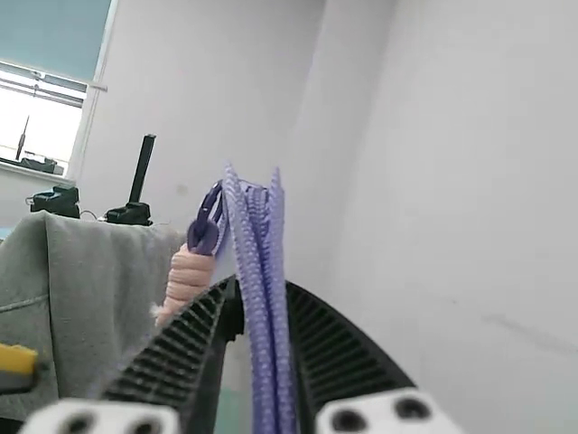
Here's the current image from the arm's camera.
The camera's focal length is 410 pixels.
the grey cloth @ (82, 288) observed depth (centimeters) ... 52.4
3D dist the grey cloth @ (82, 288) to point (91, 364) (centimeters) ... 10.3
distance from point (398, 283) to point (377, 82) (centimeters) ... 77.1
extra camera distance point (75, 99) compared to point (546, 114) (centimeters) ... 138.8
